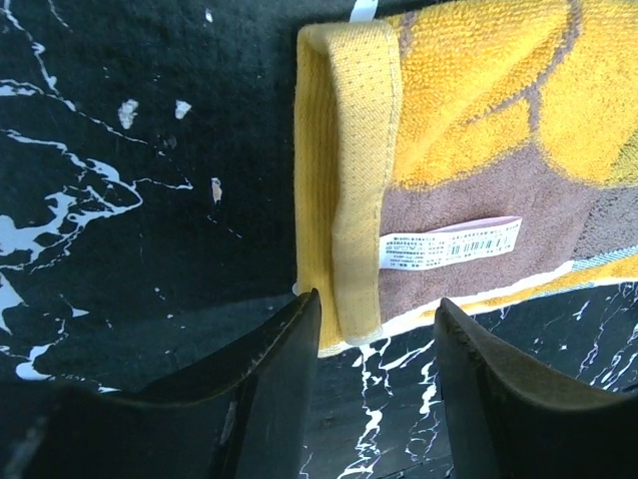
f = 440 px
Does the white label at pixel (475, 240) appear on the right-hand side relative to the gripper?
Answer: Yes.
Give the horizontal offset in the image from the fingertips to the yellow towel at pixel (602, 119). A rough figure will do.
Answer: Right 76 mm.
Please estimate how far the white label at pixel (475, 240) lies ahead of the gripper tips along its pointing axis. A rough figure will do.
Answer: 21 mm.
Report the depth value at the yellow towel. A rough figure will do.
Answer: 143 mm.
